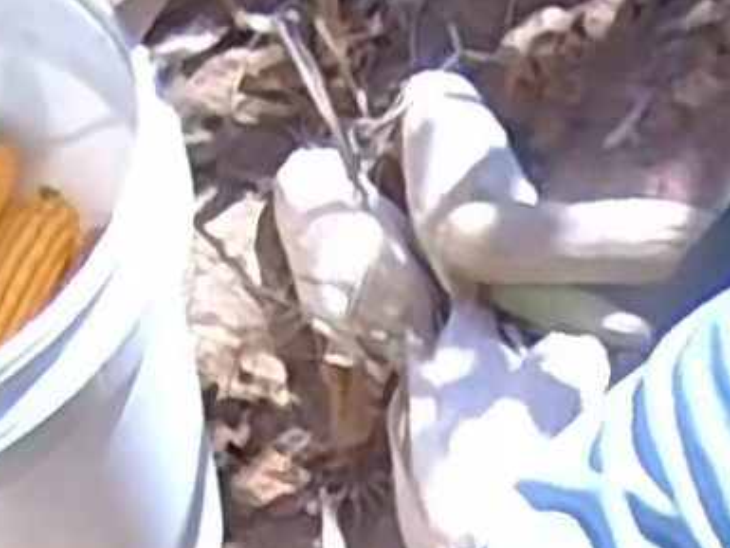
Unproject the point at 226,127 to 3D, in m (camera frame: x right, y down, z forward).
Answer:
(-0.103, -0.108, 1.048)

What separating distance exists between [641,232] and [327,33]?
11.38 inches

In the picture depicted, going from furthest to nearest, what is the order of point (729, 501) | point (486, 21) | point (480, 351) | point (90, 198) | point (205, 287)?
1. point (486, 21)
2. point (205, 287)
3. point (480, 351)
4. point (90, 198)
5. point (729, 501)

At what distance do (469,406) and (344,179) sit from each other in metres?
0.194

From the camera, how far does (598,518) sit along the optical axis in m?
0.292

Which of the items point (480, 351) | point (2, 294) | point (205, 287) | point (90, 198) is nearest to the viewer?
point (2, 294)

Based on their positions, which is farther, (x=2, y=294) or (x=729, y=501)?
(x=2, y=294)

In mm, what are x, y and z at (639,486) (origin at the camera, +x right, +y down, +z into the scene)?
(57, 44, 289)

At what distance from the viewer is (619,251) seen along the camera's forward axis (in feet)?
2.843

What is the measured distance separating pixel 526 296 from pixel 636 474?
606 mm

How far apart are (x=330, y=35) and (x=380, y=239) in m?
0.196

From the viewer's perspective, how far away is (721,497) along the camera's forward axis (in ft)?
0.934

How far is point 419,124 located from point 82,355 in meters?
0.521

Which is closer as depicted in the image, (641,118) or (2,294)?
(2,294)

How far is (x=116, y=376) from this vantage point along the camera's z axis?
1.768 ft

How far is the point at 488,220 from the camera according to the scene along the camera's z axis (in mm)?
867

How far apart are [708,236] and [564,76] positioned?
7.89 inches

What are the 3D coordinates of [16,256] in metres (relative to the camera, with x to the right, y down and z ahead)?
(-0.171, -0.008, 0.686)

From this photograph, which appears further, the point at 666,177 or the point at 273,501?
the point at 666,177

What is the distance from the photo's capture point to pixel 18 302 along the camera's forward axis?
26.64 inches

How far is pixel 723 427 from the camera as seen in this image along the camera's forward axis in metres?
0.285

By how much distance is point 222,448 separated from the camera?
33.94 inches

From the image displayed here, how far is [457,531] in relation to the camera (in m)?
0.785
